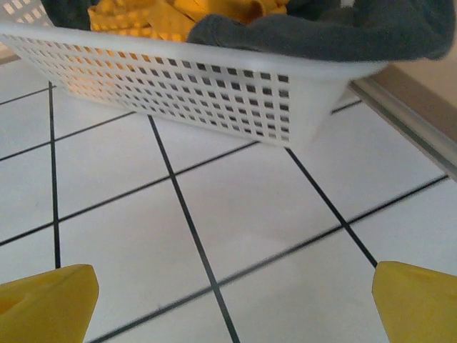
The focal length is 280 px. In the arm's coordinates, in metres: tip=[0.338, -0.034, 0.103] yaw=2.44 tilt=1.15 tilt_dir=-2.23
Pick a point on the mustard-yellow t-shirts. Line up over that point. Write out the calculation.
Mustard-yellow t-shirts: at (143, 14)
Going straight down, the gripper lands at: (252, 332)
Error right in the picture ≈ -0.074 m
Error up in the picture ≈ 0.230 m
Picture right, in the arm's axes = (cos(yaw), sin(yaw)) = (cos(2.44), sin(2.44)) = (-0.764, 0.645)
Picture up, in the arm's axes = (-sin(yaw), cos(yaw)) = (-0.645, -0.764)
Move = error right * picture right + error up * picture up = -0.074 * (-0.764, 0.645) + 0.230 * (-0.645, -0.764) = (-0.092, -0.223) m
Target = tip + move = (0.338, -0.034) + (-0.092, -0.223) = (0.246, -0.257) m
Distance to move = sqrt((-0.092)^2 + (-0.223)^2) = 0.241 m
Lined up to begin with (within 0.02 m)? 0.241 >= 0.02, so no
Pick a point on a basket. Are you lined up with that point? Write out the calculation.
Basket: at (214, 78)
Going straight down, the gripper lands at: (252, 332)
Error right in the picture ≈ -0.011 m
Error up in the picture ≈ 0.132 m
Picture right, in the arm's axes = (cos(yaw), sin(yaw)) = (cos(2.44), sin(2.44)) = (-0.764, 0.645)
Picture up, in the arm's axes = (-sin(yaw), cos(yaw)) = (-0.645, -0.764)
Move = error right * picture right + error up * picture up = -0.011 * (-0.764, 0.645) + 0.132 * (-0.645, -0.764) = (-0.077, -0.108) m
Target = tip + move = (0.338, -0.034) + (-0.077, -0.108) = (0.261, -0.142) m
Distance to move = sqrt((-0.077)^2 + (-0.108)^2) = 0.133 m
Lined up (within 0.02 m)? 0.133 >= 0.02, so no
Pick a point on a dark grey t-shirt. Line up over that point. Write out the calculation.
Dark grey t-shirt: at (321, 32)
Going straight down, the gripper lands at: (252, 332)
Error right in the picture ≈ 0.048 m
Error up in the picture ≈ 0.109 m
Picture right, in the arm's axes = (cos(yaw), sin(yaw)) = (cos(2.44), sin(2.44)) = (-0.764, 0.645)
Picture up, in the arm's axes = (-sin(yaw), cos(yaw)) = (-0.645, -0.764)
Move = error right * picture right + error up * picture up = 0.048 * (-0.764, 0.645) + 0.109 * (-0.645, -0.764) = (-0.107, -0.052) m
Target = tip + move = (0.338, -0.034) + (-0.107, -0.052) = (0.231, -0.086) m
Distance to move = sqrt((-0.107)^2 + (-0.052)^2) = 0.119 m
Lined up to begin with (within 0.02 m)? 0.119 >= 0.02, so no
